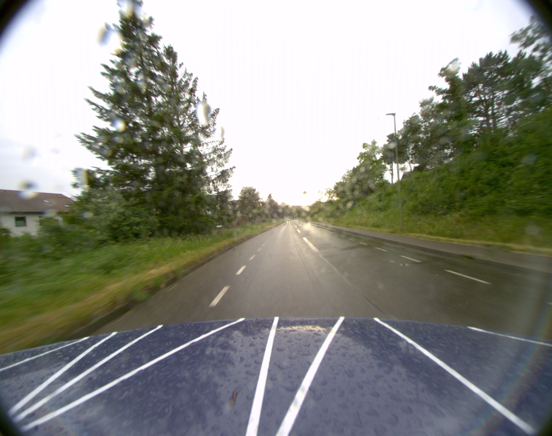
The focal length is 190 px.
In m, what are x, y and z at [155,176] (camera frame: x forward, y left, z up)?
(13.13, 8.19, 2.93)

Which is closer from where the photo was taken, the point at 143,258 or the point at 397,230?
the point at 143,258

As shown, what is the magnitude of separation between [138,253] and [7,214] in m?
31.7

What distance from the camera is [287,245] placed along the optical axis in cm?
1148

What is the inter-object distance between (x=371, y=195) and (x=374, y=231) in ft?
59.1

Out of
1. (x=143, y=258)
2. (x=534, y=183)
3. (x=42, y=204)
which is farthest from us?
(x=42, y=204)

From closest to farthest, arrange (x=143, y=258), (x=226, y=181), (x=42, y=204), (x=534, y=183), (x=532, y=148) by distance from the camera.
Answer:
(x=143, y=258)
(x=534, y=183)
(x=532, y=148)
(x=226, y=181)
(x=42, y=204)

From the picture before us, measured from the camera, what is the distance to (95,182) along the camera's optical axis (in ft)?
35.3

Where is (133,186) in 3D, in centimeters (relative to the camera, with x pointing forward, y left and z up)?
(1114, 825, 195)

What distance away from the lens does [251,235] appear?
644 inches

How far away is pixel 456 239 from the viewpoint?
32.5 ft

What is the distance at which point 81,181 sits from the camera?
34.2 ft

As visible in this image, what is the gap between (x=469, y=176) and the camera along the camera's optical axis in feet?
37.0

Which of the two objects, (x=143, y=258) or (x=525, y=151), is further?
(x=525, y=151)

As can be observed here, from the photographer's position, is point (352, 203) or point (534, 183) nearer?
point (534, 183)

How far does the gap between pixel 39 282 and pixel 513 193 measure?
1702 centimetres

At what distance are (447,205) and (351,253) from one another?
8552mm

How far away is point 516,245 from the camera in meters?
7.21

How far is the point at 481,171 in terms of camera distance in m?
11.0

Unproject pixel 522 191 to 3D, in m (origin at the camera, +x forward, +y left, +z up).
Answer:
(8.17, -10.34, 1.19)

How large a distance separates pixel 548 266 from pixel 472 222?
18.0 ft

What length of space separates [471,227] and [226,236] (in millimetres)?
13858

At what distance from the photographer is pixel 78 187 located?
37.4 feet
